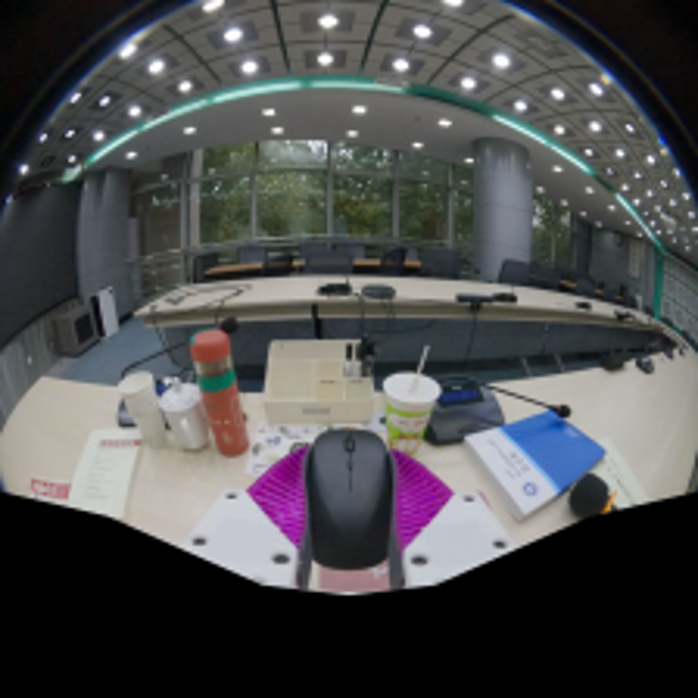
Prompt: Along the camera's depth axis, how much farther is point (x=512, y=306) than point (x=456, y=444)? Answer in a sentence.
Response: The gap is 118 cm.

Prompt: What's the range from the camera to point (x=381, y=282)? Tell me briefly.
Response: Roughly 212 cm from the viewpoint.

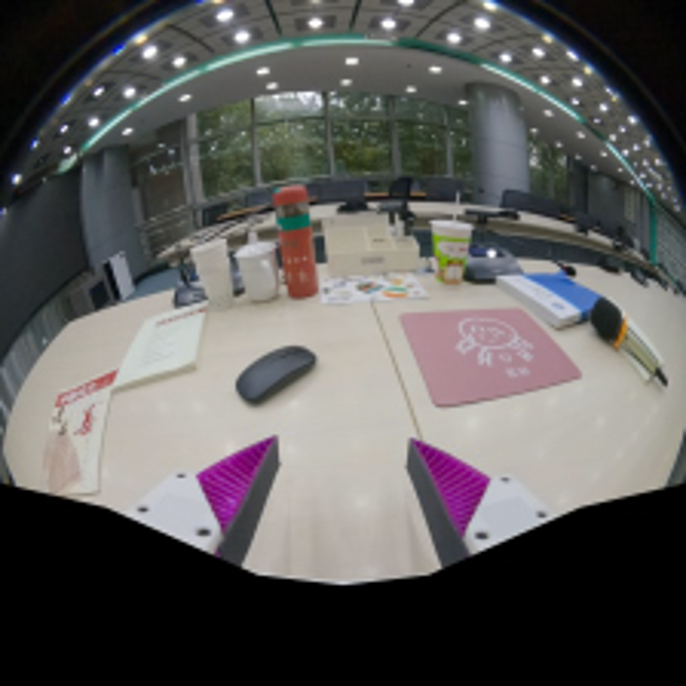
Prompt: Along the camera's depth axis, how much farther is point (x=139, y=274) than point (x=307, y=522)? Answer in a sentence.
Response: The gap is 380 cm.

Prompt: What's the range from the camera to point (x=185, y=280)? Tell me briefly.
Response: Roughly 59 cm from the viewpoint.

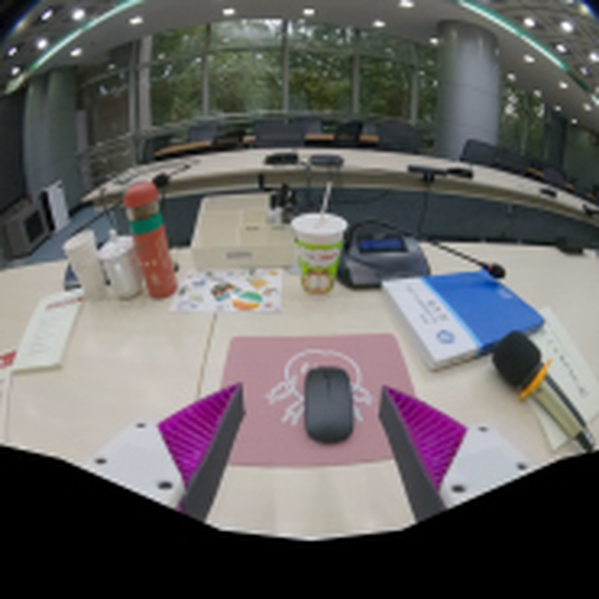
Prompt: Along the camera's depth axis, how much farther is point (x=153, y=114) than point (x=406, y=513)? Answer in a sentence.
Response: The gap is 361 cm.

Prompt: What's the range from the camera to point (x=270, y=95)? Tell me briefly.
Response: Roughly 405 cm from the viewpoint.

